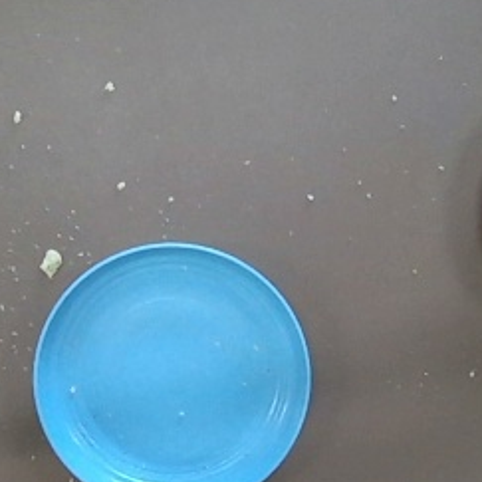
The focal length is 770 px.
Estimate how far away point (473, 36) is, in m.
0.55
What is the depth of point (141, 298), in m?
0.56
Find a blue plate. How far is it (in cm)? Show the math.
Location: (171, 375)
Opposite edges: (32, 378), (310, 378)
Apparent size = 310 - 32 = 278 px
True size ~ 20.0 cm
Depth = focal length * true size / apparent size = 770 * 20.0 / 278 = 55.4 cm
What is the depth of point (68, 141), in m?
0.55
